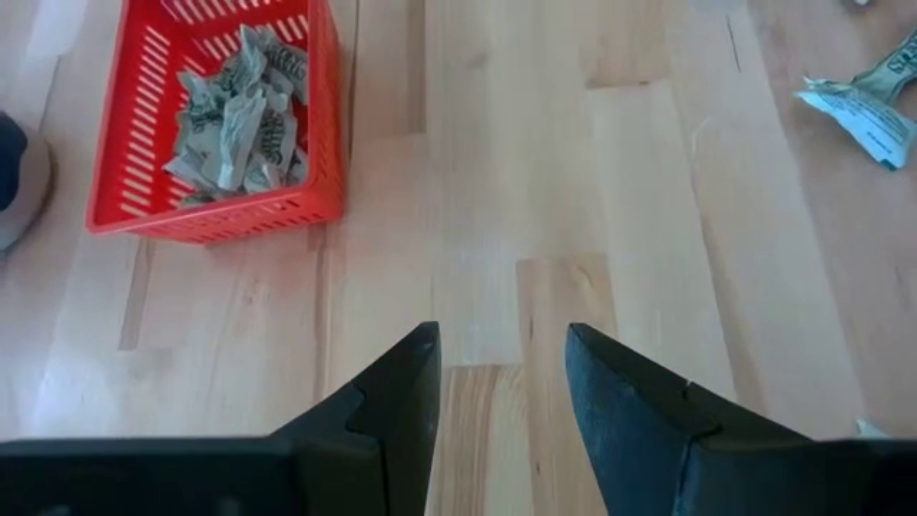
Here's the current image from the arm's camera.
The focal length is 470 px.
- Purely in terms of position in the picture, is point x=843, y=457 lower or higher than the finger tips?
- In the picture, point x=843, y=457 appears lower than the finger tips.
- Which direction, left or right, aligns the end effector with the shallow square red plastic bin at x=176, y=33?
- Left, judging by the image.
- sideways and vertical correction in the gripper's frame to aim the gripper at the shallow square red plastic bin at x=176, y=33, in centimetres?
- Move the gripper 18.0 cm left and 9.0 cm up.
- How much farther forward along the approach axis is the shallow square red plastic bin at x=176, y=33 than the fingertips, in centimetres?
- Roughly 20.4 cm.
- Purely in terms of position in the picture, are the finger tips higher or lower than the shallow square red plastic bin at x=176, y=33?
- In the picture, the finger tips appear lower than the shallow square red plastic bin at x=176, y=33.
